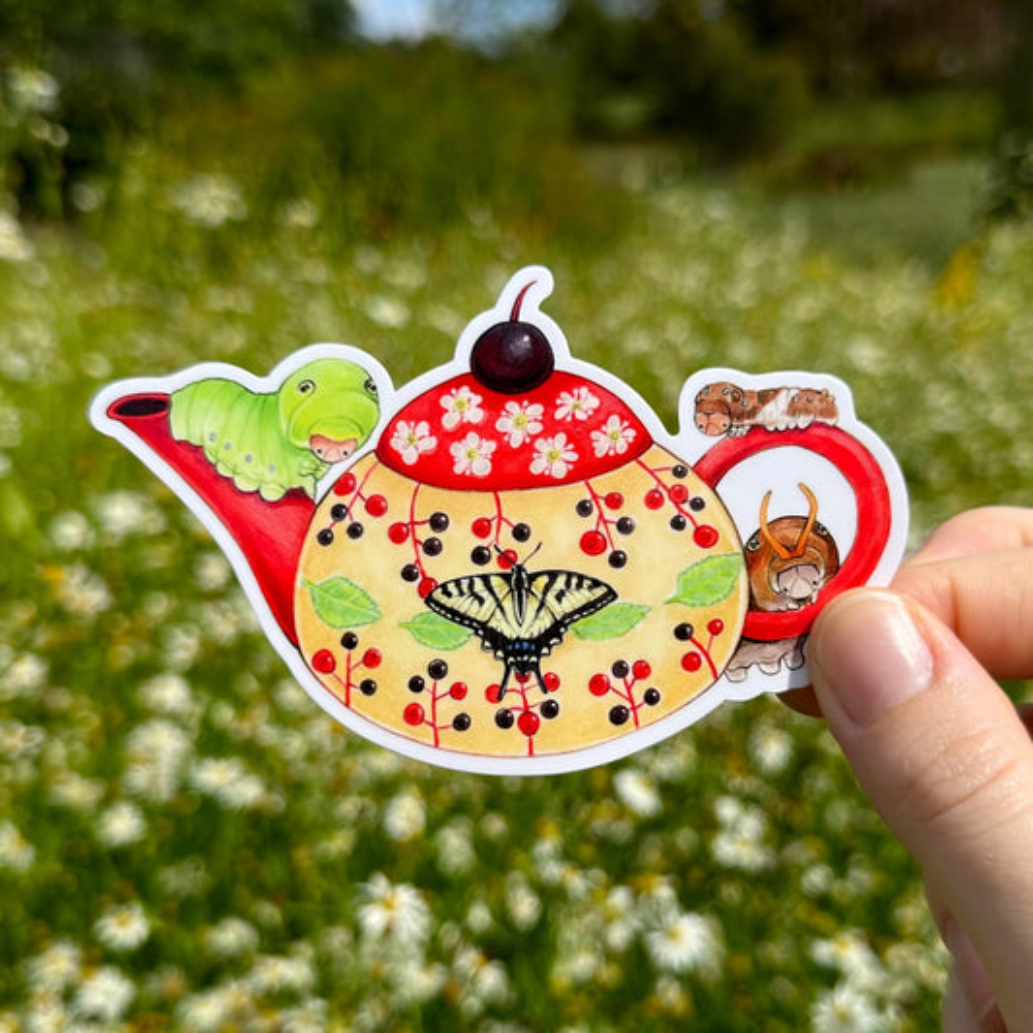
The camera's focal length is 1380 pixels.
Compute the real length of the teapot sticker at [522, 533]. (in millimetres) About 99 mm
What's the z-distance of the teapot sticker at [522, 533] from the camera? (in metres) About 0.167 m
